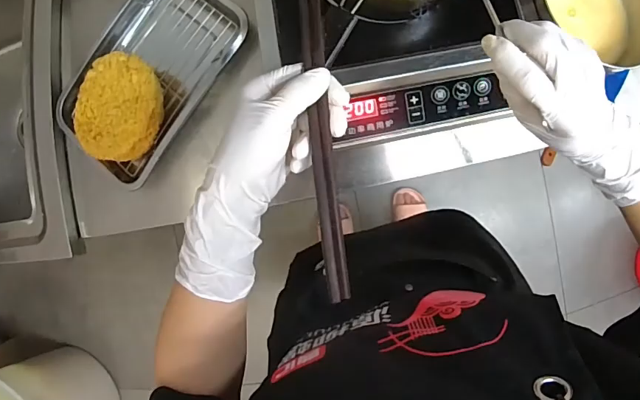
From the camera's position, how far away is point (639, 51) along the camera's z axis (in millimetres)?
508

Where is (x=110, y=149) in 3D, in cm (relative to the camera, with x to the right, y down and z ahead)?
(-29.1, -5.9, 57.7)

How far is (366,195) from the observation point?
136.5cm

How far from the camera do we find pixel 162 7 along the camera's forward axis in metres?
0.623

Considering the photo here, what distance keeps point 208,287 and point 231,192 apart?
0.262ft

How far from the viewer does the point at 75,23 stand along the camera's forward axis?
884 millimetres

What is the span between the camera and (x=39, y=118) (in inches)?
24.67

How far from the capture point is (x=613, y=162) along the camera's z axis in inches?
11.51

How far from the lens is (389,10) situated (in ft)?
1.514

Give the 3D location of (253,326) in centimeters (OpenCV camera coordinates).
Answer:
(-10.0, 18.4, 64.0)

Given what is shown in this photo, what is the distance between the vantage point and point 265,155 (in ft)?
1.009

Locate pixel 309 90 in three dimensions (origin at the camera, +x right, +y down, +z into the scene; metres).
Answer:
(-0.008, -0.075, 0.305)

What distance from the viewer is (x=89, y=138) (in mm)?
577
